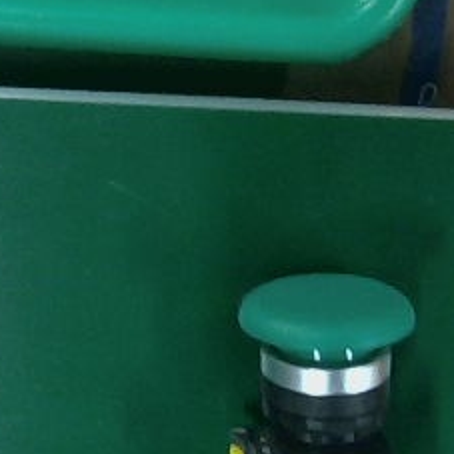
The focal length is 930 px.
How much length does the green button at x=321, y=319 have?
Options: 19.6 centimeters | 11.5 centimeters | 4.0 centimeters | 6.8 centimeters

4.0 centimeters

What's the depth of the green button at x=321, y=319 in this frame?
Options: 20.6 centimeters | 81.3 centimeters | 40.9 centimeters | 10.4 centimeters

20.6 centimeters

